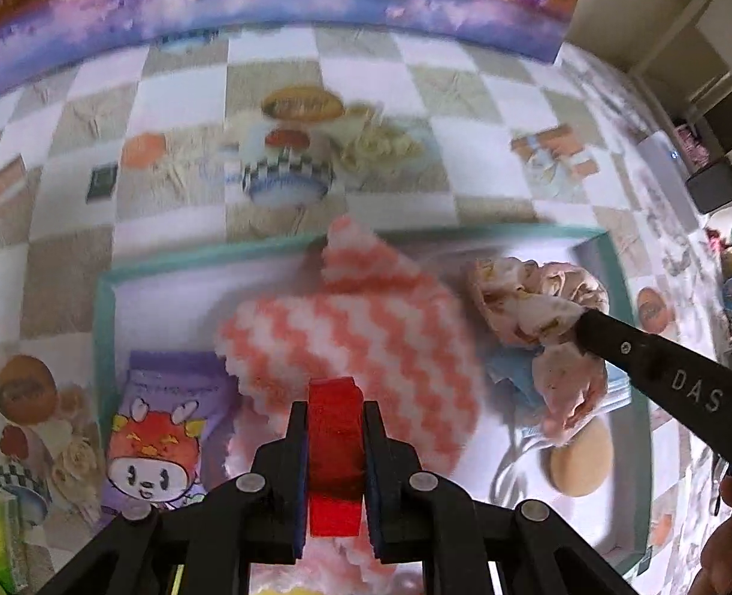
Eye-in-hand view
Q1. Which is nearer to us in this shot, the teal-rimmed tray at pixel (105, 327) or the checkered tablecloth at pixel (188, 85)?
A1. the teal-rimmed tray

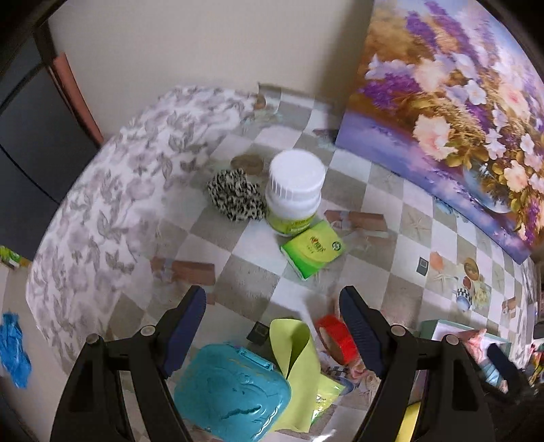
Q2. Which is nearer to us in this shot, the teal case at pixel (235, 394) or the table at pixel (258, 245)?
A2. the teal case

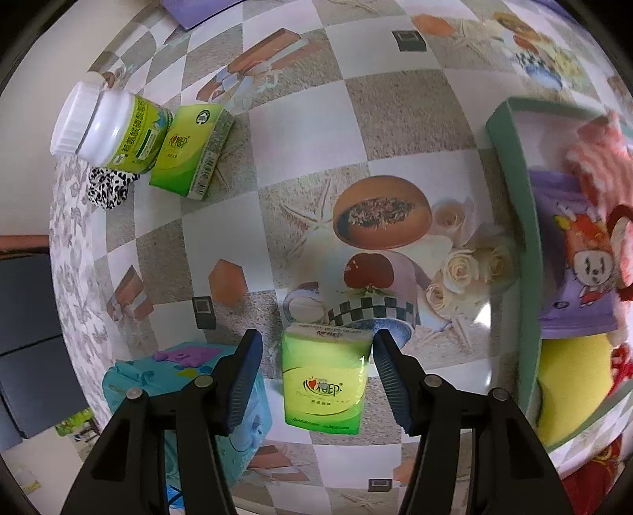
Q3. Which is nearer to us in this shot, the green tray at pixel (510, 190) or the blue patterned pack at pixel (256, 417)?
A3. the green tray

